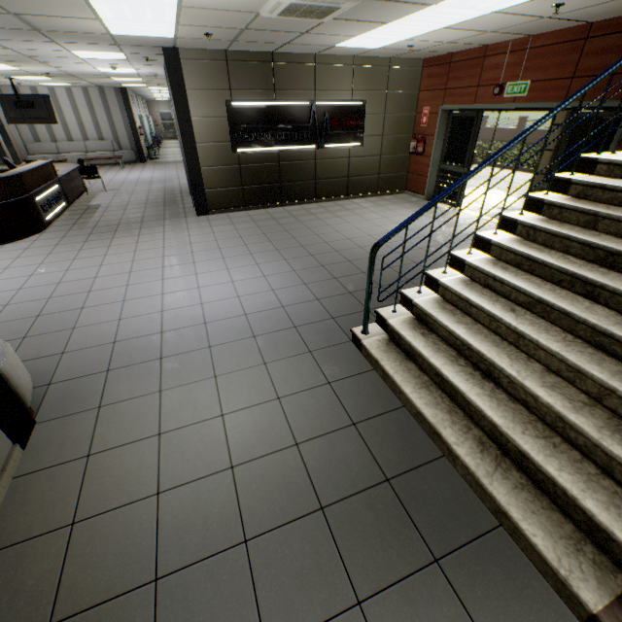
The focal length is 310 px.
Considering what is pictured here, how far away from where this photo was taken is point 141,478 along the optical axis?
2213 mm

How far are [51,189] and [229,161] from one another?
4.66 m

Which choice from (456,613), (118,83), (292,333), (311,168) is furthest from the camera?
(118,83)

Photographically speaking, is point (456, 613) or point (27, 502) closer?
point (456, 613)

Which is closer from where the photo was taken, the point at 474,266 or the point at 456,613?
the point at 456,613

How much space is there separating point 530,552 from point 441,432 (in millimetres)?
762

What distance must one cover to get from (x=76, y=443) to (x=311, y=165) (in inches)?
309

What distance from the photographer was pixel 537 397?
2129mm

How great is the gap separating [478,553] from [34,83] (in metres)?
19.0

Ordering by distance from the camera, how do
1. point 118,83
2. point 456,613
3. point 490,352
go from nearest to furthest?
point 456,613
point 490,352
point 118,83

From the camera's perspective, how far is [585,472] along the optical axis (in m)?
1.85

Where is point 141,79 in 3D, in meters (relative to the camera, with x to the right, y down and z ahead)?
(-6.31, -8.62, 11.57)

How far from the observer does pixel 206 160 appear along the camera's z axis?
24.1ft

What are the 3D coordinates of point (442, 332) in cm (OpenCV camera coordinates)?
(124, 21, 293)

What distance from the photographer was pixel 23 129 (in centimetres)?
1446

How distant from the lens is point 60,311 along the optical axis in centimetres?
412

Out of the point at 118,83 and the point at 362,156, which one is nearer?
the point at 362,156

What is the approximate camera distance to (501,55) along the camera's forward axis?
20.3 ft

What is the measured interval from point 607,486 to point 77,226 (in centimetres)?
947

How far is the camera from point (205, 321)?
3.88 meters

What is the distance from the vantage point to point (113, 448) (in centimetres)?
242

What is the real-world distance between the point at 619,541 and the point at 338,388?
1918 millimetres

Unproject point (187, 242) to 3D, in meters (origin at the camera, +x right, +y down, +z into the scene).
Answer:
(-2.50, -1.38, 6.27)
